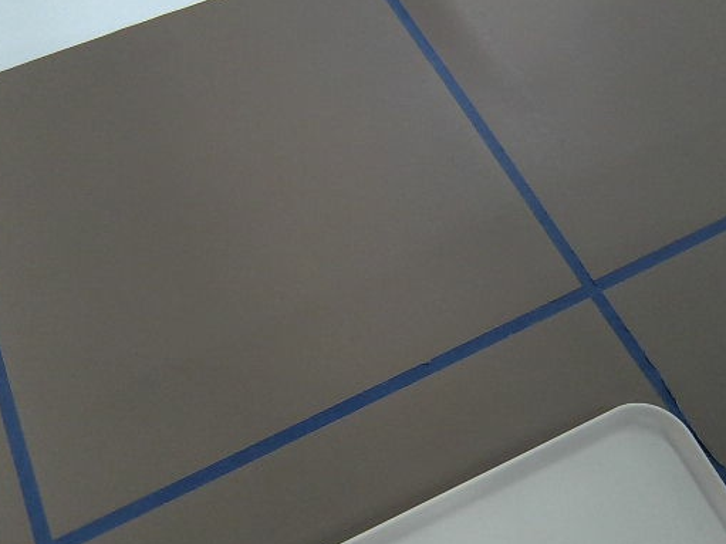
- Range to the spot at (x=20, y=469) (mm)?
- 432 mm.
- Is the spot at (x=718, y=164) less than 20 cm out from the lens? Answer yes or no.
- No.
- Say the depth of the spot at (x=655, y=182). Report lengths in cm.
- 51 cm.
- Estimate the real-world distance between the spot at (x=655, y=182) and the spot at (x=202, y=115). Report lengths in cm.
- 37 cm.
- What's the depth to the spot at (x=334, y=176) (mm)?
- 525 mm.
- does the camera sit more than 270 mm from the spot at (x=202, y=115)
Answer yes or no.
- Yes.
